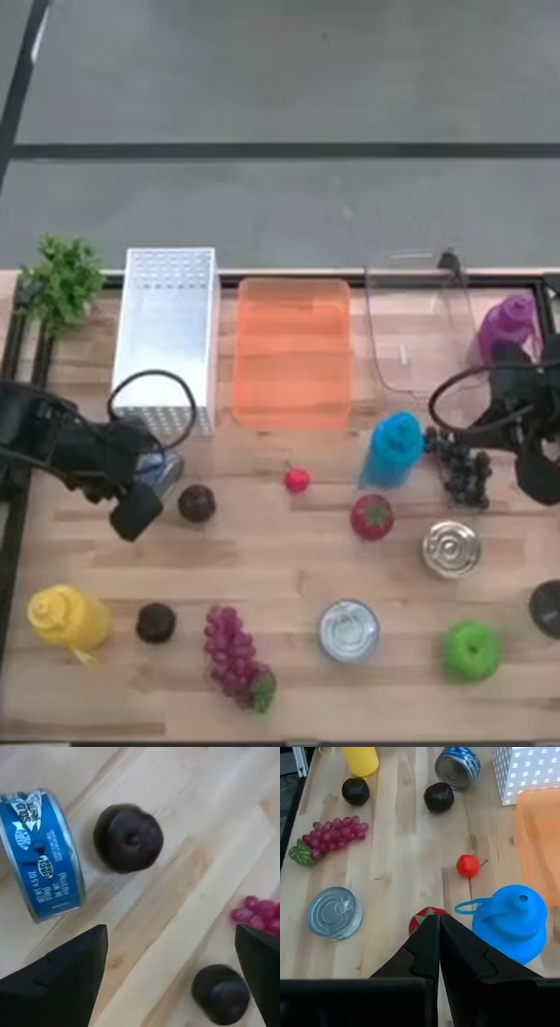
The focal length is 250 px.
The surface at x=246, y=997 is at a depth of 24 cm.
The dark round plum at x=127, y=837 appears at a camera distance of 19 cm.
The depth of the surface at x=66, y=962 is 7 cm.
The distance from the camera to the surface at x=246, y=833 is 29 cm.
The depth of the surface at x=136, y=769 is 24 cm.
